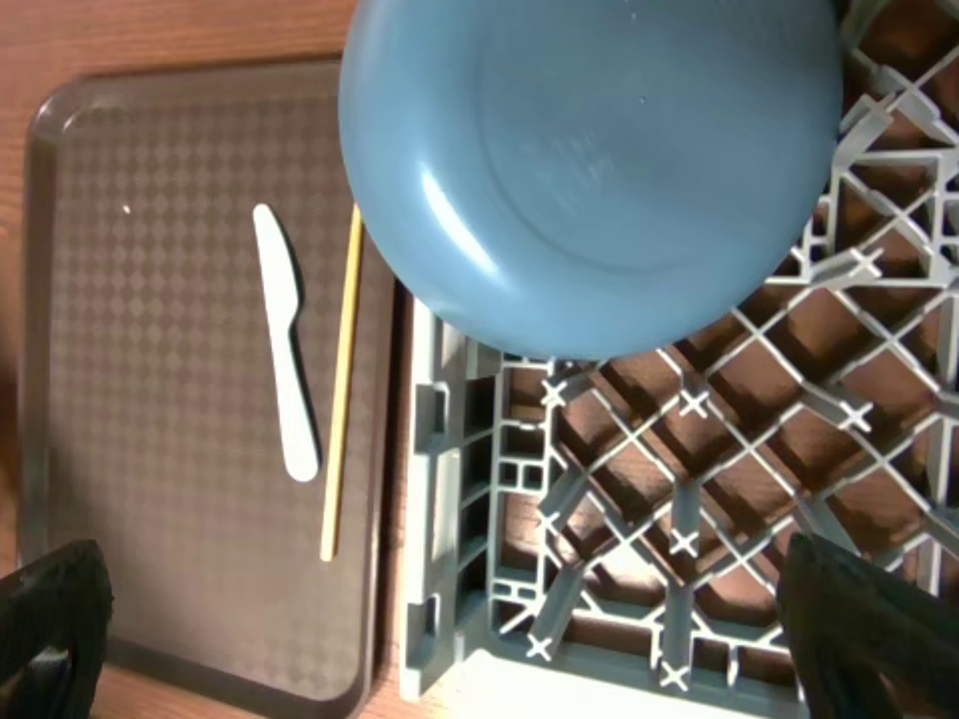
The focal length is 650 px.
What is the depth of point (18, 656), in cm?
7.0
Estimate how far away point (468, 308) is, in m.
0.241
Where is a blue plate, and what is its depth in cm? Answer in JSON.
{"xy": [594, 162], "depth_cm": 22.0}
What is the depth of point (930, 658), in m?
0.065
